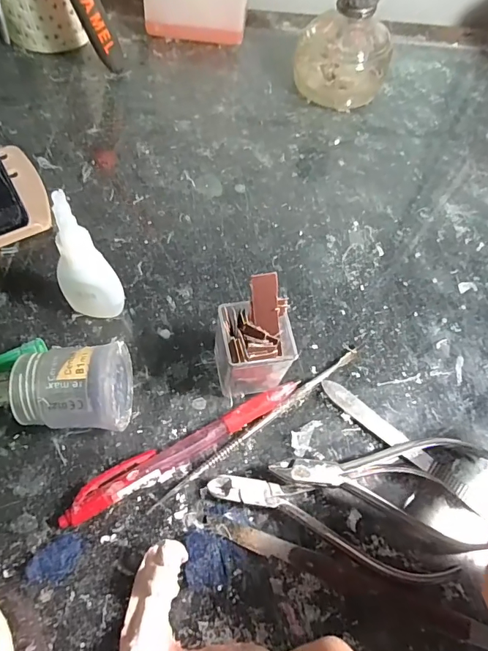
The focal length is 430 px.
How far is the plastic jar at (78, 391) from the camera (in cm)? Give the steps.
Edge pixels: (8, 385), (133, 385)
Real size across the view ≈ 6.4 cm
Size in pixels = 133 - 8 = 125 px
Distance = focal length * real size / size in pixels = 430 * 6.4 / 125 = 22.0 cm
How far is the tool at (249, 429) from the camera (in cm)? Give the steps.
Edge pixels: (146, 510), (357, 352)
Real size across the view ≈ 14.5 cm
Size in pixels = sqrt((357 - 146)^2 + (510 - 352)^2) = 264 px
Distance = focal length * real size / size in pixels = 430 * 14.5 / 264 = 23.6 cm
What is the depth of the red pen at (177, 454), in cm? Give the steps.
Edge pixels: (65, 511), (283, 401)
Real size across the view ≈ 12.8 cm
Size in pixels = sqrt((283 - 65)^2 + (511 - 401)^2) = 244 px
Distance = focal length * real size / size in pixels = 430 * 12.8 / 244 = 22.6 cm
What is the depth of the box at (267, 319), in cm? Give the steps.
Edge pixels: (255, 274), (255, 394)
Real size across the view ≈ 6.2 cm
Size in pixels = 394 - 274 = 120 px
Distance = focal length * real size / size in pixels = 430 * 6.2 / 120 = 22.2 cm
